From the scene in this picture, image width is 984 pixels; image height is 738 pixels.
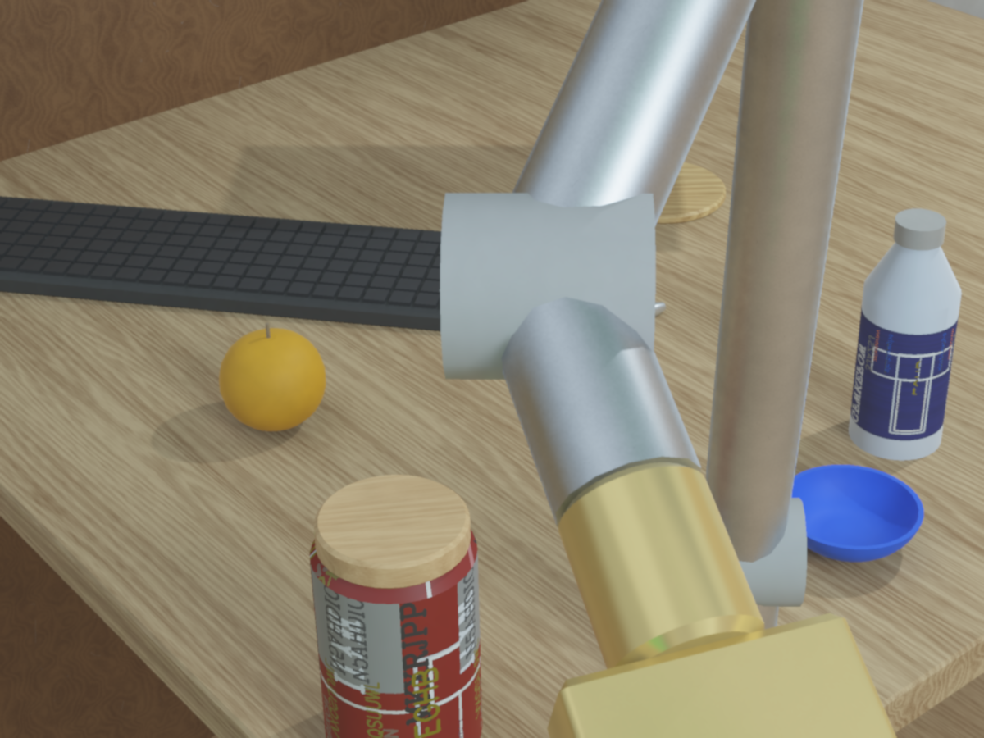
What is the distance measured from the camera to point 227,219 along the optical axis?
1398 mm

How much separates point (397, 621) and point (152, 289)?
0.546 m

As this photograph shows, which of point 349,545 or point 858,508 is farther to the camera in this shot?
point 858,508

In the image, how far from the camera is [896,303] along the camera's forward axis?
1.078m

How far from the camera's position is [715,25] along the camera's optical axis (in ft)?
1.666

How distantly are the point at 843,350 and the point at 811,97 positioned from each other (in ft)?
1.995

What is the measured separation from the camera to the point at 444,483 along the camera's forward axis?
111.9cm

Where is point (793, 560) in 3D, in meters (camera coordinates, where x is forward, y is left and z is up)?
(0.858, -0.145, -0.092)

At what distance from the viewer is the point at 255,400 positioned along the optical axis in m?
1.136

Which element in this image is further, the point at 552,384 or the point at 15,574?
the point at 15,574

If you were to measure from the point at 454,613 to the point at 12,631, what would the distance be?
1021mm

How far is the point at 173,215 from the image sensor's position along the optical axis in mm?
1406

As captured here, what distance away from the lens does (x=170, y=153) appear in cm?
154.5

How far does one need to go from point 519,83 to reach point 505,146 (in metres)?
0.140

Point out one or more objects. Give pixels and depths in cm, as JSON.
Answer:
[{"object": "keyboard", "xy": [221, 262], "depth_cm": 133.7}, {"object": "jar", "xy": [397, 611], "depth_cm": 83.3}]

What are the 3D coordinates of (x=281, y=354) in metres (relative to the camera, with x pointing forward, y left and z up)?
(1.139, 0.134, 0.009)

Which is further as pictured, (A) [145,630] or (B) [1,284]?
(B) [1,284]

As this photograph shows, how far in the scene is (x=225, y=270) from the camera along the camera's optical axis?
4.355ft
